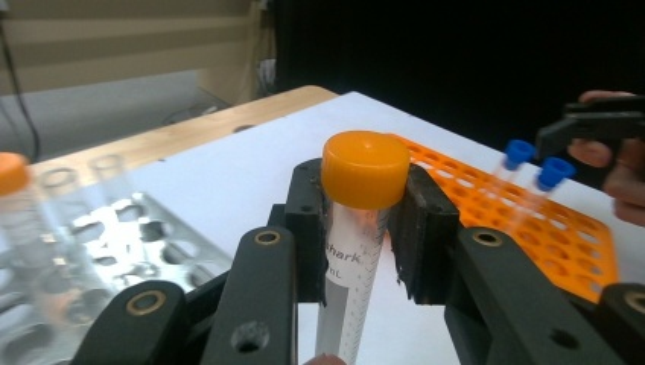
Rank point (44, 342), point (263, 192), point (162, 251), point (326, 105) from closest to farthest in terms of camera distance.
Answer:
point (44, 342) → point (162, 251) → point (263, 192) → point (326, 105)

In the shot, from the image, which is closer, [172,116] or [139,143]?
[139,143]

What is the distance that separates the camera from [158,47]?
57.41 inches

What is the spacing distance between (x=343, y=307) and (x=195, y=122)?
46.5 centimetres

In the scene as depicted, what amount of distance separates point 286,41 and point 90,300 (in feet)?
4.67

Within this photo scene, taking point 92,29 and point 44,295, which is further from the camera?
point 92,29

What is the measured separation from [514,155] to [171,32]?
160.4 cm

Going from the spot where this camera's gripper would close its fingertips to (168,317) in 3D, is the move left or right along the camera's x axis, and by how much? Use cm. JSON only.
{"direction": "left", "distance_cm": 3.5}

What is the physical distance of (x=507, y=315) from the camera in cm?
5.2

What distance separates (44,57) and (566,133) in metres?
1.55

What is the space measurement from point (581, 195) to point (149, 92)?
2.29m

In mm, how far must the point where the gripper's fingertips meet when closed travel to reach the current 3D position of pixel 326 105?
476

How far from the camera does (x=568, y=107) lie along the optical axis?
281 mm

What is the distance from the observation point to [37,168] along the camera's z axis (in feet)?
1.19

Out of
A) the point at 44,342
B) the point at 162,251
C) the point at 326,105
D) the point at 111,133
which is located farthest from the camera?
the point at 111,133

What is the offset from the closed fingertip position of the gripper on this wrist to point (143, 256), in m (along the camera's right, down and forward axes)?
(-0.106, 0.038, 0.065)

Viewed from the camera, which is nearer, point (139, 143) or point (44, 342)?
point (44, 342)

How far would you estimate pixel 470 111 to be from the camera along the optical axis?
3.640ft

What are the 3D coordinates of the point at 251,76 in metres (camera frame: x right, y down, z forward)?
(-0.399, -0.600, 1.870)

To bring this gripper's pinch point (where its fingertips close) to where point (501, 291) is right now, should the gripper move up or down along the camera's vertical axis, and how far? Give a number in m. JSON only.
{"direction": "down", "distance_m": 0.017}

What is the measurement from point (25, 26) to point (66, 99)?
0.92 meters

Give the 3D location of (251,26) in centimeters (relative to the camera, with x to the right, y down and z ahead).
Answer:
(-36.9, -81.8, 172.4)

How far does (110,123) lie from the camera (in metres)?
1.73

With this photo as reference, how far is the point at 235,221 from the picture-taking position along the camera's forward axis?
31.4 cm

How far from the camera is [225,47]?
1.70 meters

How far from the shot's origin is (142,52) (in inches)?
55.70

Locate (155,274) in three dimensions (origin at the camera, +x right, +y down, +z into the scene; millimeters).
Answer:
(-85, 47, 169)
